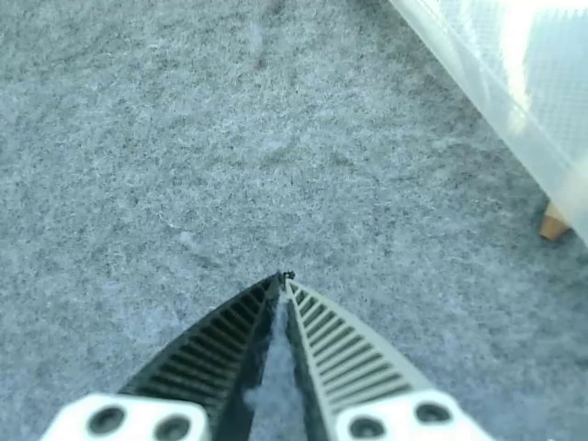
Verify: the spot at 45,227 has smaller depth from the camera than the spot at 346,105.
No

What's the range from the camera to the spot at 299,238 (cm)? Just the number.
15

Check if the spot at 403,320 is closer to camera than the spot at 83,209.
Yes

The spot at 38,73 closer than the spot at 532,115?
No

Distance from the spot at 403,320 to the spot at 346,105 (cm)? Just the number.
8

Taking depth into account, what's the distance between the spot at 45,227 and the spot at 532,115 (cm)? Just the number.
19

